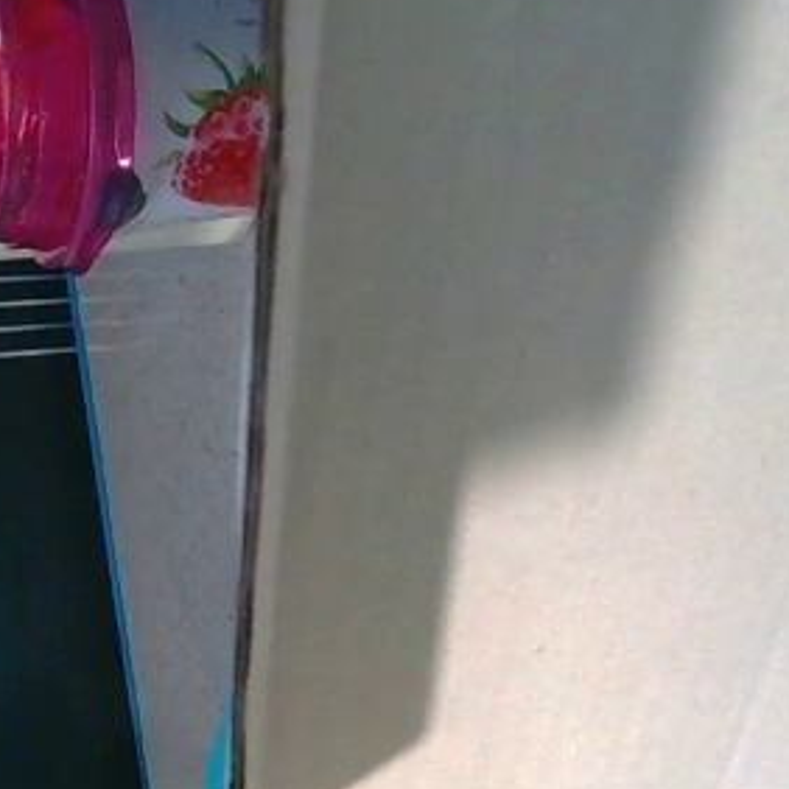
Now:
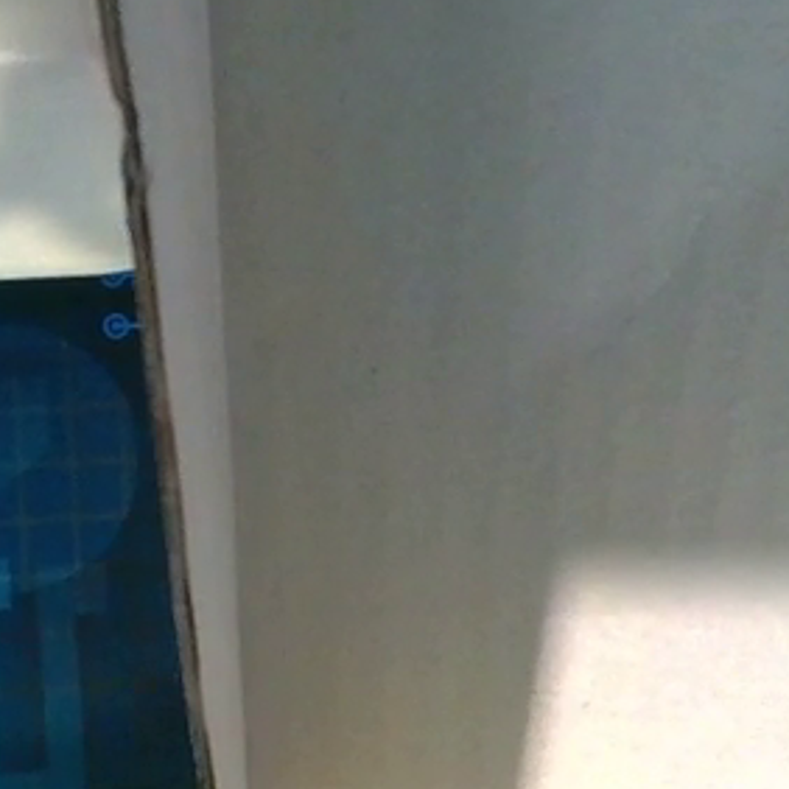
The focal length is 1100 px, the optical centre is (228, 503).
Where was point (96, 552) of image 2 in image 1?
out of view
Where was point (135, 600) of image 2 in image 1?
out of view
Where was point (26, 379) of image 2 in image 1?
out of view
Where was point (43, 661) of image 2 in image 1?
out of view
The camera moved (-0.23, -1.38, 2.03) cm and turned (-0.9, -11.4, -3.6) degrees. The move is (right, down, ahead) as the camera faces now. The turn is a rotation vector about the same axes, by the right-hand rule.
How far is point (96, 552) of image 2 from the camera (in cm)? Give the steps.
Match in image 1: out of view, so can't triangulate
Depth by eye ≈ 73.5 cm
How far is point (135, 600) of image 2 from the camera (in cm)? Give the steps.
Match in image 1: out of view, so can't triangulate
Depth by eye ≈ 73.5 cm
